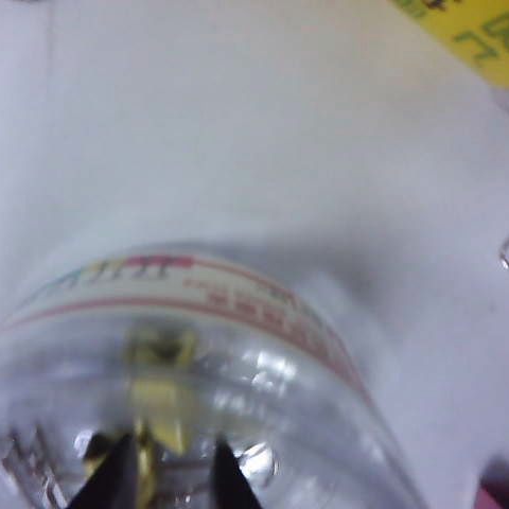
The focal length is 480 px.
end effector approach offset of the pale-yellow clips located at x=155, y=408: 20mm
